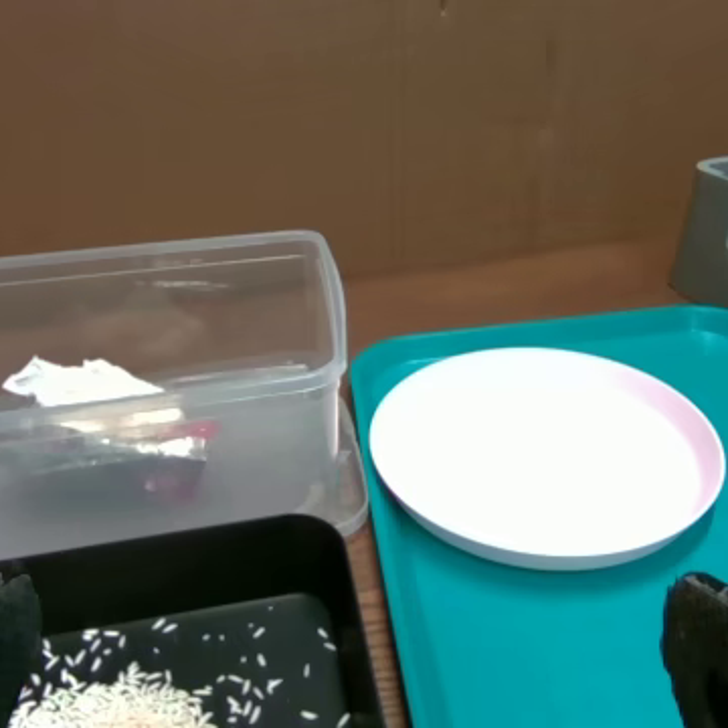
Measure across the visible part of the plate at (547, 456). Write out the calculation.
Physical span ≈ 18.1 cm
Opposite edges: (373, 459), (722, 459)
Span in pixels = 722 − 373 = 349 px
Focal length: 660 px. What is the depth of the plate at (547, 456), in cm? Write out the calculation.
Depth = focal length × physical span / span in pixels = 660 × 18.1 / 349 = 34.2 cm
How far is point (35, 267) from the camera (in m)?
0.417
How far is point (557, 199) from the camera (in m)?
0.638
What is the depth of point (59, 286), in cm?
42.5
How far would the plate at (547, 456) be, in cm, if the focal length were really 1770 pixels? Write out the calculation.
Depth = focal length × physical span / span in pixels = 1770 × 18.1 / 349 = 91.8 cm
